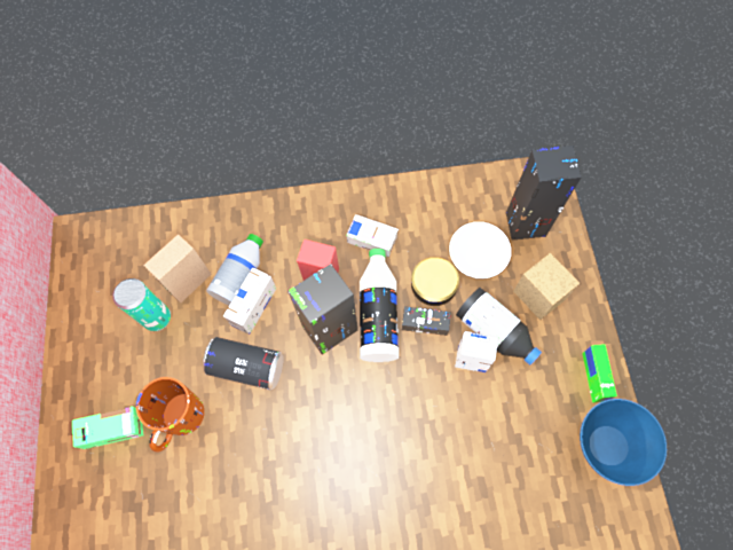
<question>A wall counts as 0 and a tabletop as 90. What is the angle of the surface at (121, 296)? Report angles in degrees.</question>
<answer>89</answer>
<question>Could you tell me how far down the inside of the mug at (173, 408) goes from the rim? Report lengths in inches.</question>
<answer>4</answer>
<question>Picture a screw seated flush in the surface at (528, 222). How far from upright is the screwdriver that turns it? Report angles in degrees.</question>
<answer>90</answer>
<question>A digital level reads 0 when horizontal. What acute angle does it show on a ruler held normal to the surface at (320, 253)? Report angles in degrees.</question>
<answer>90</answer>
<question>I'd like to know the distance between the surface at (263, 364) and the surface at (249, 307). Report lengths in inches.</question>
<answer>4</answer>
